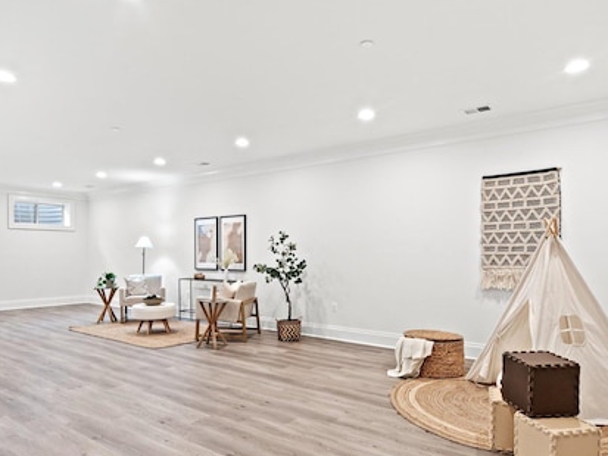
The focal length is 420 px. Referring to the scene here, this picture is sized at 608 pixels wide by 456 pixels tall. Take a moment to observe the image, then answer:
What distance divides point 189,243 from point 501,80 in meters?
6.18

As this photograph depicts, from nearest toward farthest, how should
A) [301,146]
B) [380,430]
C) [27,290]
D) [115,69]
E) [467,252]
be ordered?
[380,430] → [115,69] → [467,252] → [301,146] → [27,290]

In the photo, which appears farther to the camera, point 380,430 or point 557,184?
point 557,184

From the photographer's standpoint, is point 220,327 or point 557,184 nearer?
point 557,184

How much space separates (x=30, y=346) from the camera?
5612mm

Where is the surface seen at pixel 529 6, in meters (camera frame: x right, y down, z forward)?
(1.35, -1.31, 2.54)

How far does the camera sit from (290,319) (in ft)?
19.7

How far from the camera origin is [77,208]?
34.3ft

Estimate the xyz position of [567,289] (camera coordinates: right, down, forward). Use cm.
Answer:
(203, 48, 309)

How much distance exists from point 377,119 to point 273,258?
2.88 metres

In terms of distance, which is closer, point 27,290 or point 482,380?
point 482,380

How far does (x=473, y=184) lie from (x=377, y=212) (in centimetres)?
129

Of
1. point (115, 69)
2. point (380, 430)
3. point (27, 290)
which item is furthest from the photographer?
point (27, 290)

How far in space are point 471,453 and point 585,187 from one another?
304 centimetres

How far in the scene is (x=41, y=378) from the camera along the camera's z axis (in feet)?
13.6

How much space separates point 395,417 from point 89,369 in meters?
3.26

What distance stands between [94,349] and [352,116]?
14.1 ft

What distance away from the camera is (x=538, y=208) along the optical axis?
4.30m

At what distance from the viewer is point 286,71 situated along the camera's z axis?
356cm

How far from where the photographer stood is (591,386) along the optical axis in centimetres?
289

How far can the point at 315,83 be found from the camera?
379 cm

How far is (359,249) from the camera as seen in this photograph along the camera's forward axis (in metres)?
5.73

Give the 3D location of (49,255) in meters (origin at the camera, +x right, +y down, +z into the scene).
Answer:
(-5.83, 0.67, 9.94)
